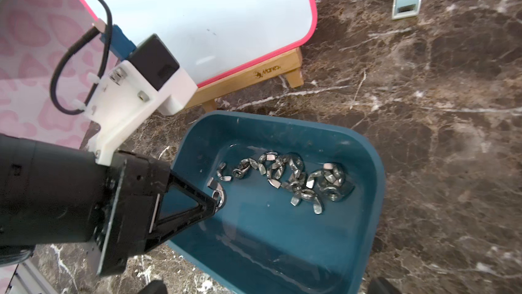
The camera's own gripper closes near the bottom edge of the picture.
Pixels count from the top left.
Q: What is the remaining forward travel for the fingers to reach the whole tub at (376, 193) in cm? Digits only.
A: 7.5
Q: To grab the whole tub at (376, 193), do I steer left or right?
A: right
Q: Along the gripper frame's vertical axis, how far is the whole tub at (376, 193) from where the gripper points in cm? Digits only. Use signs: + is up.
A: 0.3
